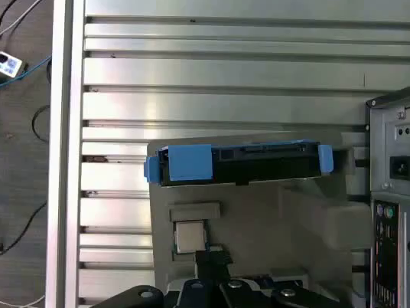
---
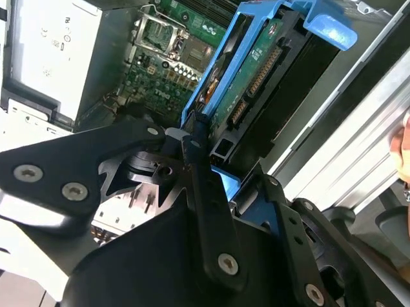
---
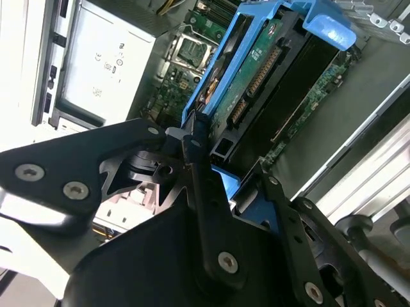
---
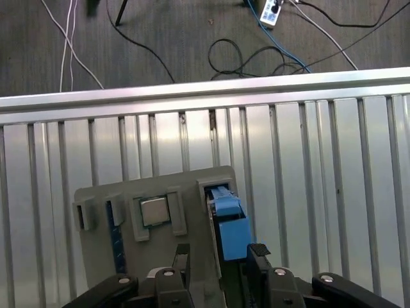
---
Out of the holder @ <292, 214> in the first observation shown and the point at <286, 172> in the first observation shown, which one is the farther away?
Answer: As for the holder @ <292, 214> in the first observation shown and the point at <286, 172> in the first observation shown, the farther away is the holder @ <292, 214> in the first observation shown.
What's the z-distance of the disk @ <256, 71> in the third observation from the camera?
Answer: The distance between the camera and the disk @ <256, 71> in the third observation comes out to 11.7 centimetres.
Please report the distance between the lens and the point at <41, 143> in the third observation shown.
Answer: Along the camera's viewing axis, the point at <41, 143> in the third observation shown is 7.6 centimetres out.
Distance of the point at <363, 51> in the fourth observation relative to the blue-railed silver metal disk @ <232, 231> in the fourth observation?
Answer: A straight line from the blue-railed silver metal disk @ <232, 231> in the fourth observation to the point at <363, 51> in the fourth observation would be 139.9 centimetres long.
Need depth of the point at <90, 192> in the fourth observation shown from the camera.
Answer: The distance from the camera to the point at <90, 192> in the fourth observation shown is 32.1 centimetres.
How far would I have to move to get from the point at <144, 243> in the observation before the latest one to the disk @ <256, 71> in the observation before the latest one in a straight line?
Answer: The vector from the point at <144, 243> in the observation before the latest one to the disk @ <256, 71> in the observation before the latest one has a length of 8.9 centimetres.
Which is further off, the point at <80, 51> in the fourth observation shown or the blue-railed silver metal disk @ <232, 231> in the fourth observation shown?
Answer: Of the point at <80, 51> in the fourth observation shown and the blue-railed silver metal disk @ <232, 231> in the fourth observation shown, the camera is farther from the point at <80, 51> in the fourth observation shown.
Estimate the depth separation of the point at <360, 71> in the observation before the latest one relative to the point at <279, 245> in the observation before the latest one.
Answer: The difference in camera distance, the point at <360, 71> in the observation before the latest one minus the point at <279, 245> in the observation before the latest one, is 26.5 centimetres.
